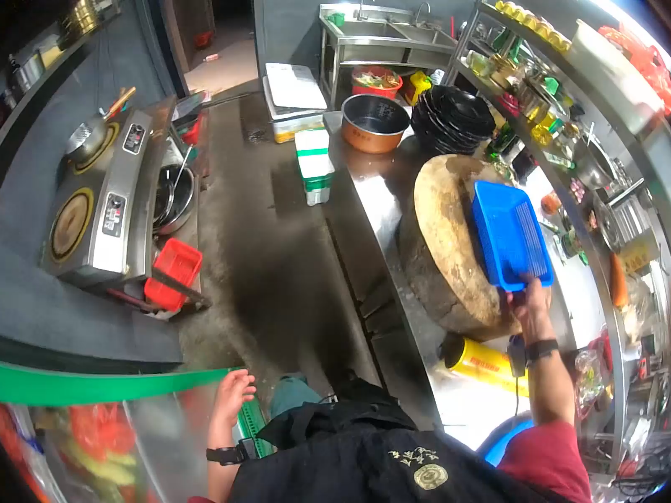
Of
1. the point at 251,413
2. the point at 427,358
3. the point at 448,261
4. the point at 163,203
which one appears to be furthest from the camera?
the point at 163,203

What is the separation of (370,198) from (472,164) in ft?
1.09

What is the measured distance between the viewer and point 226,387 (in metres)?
0.43

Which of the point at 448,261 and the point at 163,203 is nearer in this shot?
the point at 448,261

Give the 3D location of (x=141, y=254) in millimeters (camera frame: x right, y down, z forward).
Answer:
(-636, 9, 667)

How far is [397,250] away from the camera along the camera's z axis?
0.70 meters

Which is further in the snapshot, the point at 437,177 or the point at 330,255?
the point at 330,255

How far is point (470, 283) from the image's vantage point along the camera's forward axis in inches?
19.88

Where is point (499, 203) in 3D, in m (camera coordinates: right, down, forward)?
(0.441, -0.131, 0.586)

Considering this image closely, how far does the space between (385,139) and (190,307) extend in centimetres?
141.3

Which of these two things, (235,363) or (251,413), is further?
(235,363)

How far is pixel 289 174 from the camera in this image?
175.8cm

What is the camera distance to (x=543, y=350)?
32.8 cm

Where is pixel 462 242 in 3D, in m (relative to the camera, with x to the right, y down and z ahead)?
(0.292, -0.022, 0.545)

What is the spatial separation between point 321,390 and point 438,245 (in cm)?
107.9

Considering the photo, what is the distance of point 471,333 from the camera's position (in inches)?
21.12

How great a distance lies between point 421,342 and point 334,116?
825 millimetres

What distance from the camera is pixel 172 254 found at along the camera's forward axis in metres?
1.24

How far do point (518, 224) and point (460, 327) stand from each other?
321 mm

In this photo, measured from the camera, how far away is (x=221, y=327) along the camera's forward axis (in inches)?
55.10

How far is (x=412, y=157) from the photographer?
2.860 feet

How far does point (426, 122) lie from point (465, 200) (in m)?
0.32

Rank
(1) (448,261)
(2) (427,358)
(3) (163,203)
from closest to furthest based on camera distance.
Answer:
(1) (448,261)
(2) (427,358)
(3) (163,203)
